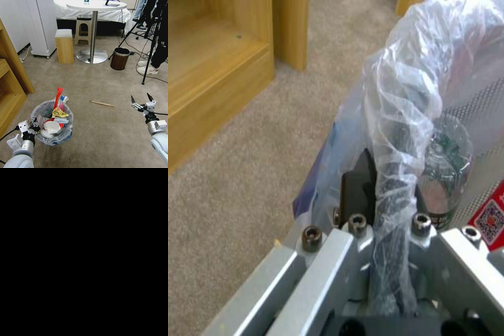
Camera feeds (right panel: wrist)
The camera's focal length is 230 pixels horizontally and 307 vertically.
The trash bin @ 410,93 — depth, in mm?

roughly 108mm

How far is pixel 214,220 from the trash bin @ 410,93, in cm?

roughly 48.1cm

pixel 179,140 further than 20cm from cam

yes

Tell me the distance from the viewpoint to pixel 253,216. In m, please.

roughly 0.526m

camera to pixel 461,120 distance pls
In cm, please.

roughly 18.0cm

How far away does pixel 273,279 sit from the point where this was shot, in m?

roughly 0.078m

